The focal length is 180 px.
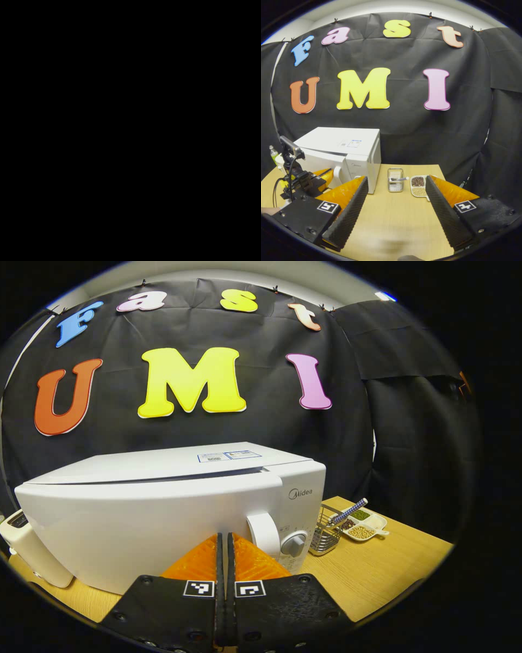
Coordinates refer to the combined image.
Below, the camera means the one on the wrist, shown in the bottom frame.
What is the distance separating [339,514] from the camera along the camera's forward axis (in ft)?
1.081

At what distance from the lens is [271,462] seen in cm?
19.1

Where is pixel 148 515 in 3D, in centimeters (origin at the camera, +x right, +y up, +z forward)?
(-8.5, -5.3, 10.7)

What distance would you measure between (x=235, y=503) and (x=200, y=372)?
0.515 m

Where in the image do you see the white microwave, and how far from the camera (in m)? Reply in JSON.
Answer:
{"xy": [167, 511], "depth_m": 0.113}

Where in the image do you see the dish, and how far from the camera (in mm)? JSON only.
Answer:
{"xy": [362, 525], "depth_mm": 394}

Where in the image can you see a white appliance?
(36, 552)

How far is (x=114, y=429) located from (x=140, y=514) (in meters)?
0.435

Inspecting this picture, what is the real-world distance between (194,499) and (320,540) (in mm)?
303

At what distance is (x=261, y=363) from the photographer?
552mm

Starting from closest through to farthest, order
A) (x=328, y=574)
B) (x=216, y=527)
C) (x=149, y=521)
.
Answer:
1. (x=149, y=521)
2. (x=216, y=527)
3. (x=328, y=574)

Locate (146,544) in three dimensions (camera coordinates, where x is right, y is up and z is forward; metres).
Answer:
(-0.095, -0.088, 0.109)

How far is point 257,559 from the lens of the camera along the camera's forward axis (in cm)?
9.6

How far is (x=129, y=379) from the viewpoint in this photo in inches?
14.23

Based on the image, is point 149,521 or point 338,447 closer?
point 149,521

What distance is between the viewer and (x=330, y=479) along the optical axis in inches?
27.03

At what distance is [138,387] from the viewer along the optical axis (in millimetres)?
384

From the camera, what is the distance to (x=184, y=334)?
1.384 feet

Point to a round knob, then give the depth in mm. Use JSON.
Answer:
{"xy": [293, 544], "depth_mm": 181}

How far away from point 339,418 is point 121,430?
801mm

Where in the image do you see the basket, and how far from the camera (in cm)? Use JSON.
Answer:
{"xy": [324, 535], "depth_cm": 31.9}

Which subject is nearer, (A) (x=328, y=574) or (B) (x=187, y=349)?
(A) (x=328, y=574)
